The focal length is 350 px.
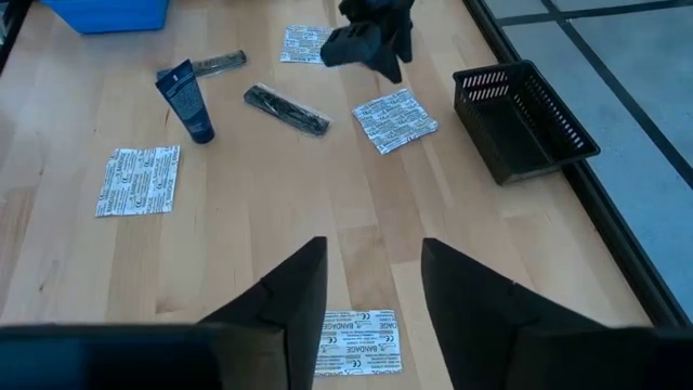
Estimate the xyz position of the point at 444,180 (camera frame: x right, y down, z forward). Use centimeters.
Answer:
(12.0, -1.6, 42.2)

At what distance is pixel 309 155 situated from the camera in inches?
17.12

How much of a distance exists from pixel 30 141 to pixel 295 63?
1.149 feet

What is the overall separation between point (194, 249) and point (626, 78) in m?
2.158

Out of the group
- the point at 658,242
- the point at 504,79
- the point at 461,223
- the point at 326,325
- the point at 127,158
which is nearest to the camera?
the point at 326,325

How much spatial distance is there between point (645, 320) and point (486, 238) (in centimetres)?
16.6

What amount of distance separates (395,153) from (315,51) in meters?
0.214

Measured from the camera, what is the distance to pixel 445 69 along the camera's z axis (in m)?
0.516

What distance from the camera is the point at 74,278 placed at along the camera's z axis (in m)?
0.351

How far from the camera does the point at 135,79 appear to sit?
49.1cm

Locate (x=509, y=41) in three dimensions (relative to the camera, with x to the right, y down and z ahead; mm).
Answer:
(248, -228, 526)

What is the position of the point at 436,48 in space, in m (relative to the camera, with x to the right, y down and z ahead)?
(0.142, -0.224, 0.540)

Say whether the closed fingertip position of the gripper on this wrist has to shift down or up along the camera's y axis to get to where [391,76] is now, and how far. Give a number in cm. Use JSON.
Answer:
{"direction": "up", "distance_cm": 15.4}

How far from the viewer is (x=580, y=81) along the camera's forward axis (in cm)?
170.7

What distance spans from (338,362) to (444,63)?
1.419ft

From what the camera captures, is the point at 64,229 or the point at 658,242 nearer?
the point at 64,229

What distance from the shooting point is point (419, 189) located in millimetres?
415

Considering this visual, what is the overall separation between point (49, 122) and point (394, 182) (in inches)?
17.58

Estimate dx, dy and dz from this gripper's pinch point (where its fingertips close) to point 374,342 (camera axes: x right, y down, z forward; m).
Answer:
(0.017, 0.122, 0.220)

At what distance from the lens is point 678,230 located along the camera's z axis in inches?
51.77

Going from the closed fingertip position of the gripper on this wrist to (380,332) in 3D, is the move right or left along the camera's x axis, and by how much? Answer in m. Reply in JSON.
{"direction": "right", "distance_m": 0.024}

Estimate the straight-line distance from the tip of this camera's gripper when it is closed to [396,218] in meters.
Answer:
0.290

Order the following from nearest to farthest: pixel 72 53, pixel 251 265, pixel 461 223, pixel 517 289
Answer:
pixel 517 289 < pixel 251 265 < pixel 461 223 < pixel 72 53

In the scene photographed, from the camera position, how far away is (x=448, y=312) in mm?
85

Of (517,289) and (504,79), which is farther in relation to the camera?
(504,79)

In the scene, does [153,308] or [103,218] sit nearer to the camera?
[153,308]

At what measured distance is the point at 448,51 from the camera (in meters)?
0.537
